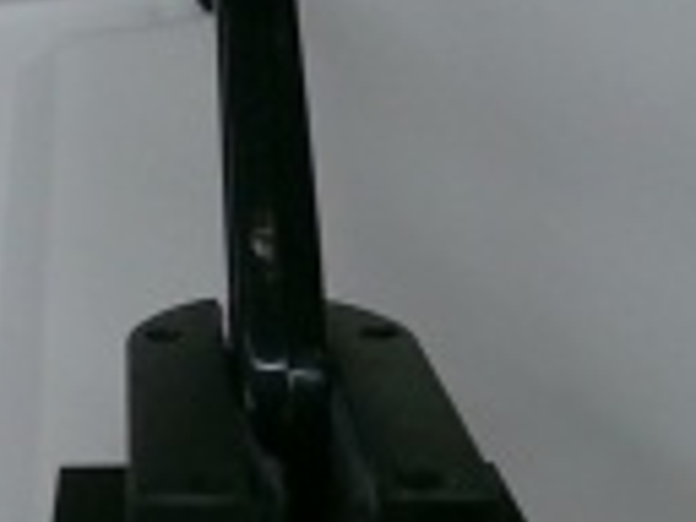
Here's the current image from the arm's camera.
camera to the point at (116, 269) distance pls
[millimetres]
around 178 millimetres

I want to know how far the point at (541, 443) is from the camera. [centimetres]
around 15.4 centimetres

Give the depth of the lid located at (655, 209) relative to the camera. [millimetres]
around 177 millimetres

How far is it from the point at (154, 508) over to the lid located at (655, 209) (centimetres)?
around 11.9 centimetres

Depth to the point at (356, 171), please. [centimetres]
around 18.2 centimetres

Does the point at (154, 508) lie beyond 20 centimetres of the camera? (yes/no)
no

